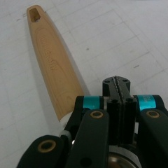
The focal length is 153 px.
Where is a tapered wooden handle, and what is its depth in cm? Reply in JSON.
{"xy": [50, 59], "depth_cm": 11.1}
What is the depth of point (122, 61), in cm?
12.4
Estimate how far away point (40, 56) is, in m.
0.115
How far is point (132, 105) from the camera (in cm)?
7.1
